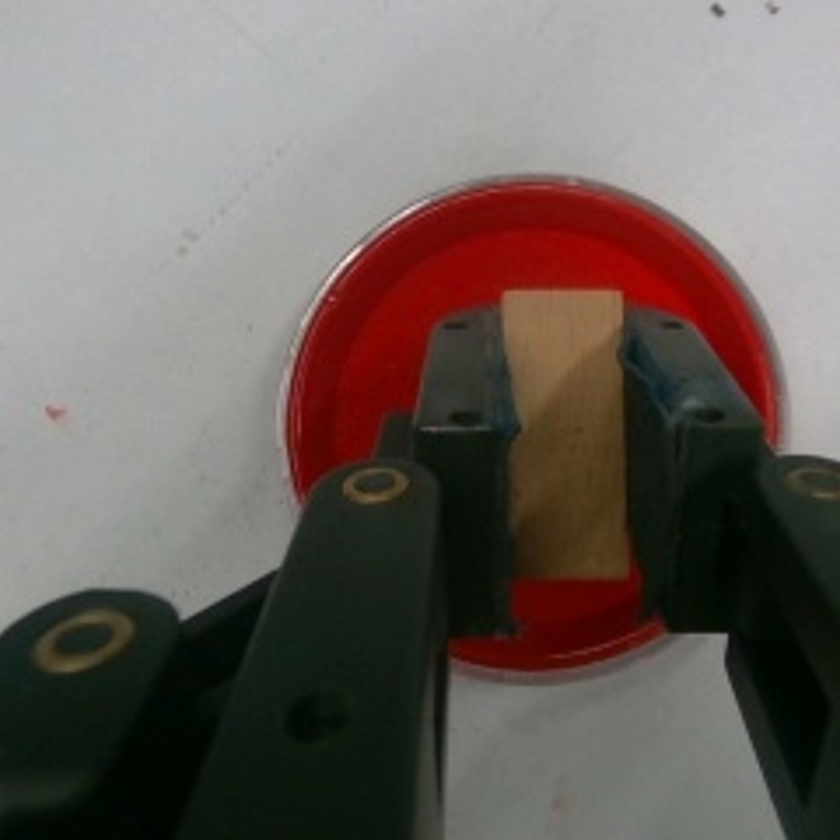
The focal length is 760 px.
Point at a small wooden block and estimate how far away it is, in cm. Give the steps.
Pixel: (561, 323)
Edges: (561, 290), (569, 574)
Apparent span = sqrt((569 - 561)**2 + (574 - 290)**2) = 284 px
True span ~ 3.4 cm
Distance from the camera = focal length * true span / apparent span = 760 * 3.4 / 284 = 9.1 cm
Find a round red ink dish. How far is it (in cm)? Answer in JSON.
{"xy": [505, 236], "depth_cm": 12.3}
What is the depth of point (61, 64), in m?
0.140
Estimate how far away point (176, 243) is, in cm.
13.6
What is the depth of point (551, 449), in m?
0.092
